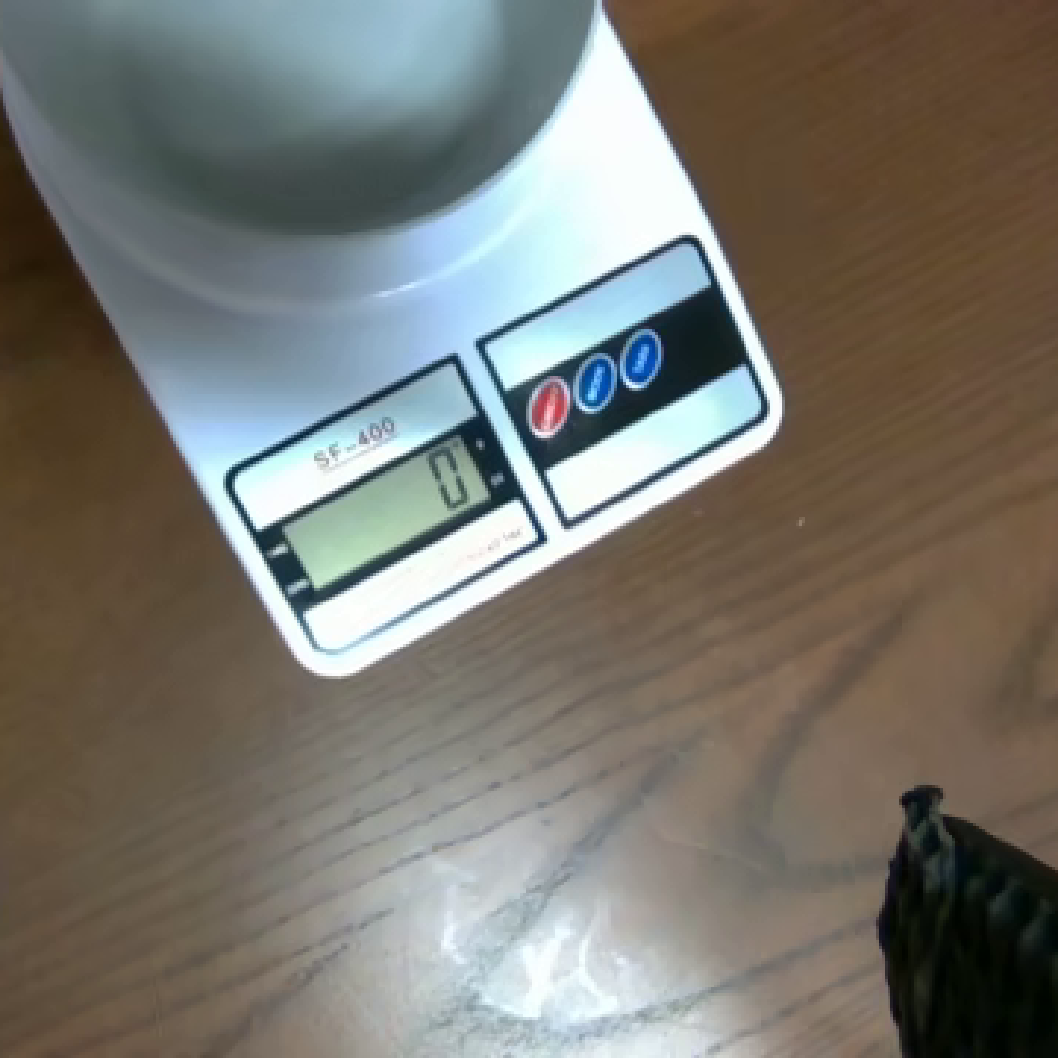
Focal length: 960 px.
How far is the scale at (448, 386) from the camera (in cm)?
25.0
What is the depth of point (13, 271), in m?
0.25
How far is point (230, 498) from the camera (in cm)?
23.9
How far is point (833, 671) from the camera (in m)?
0.28
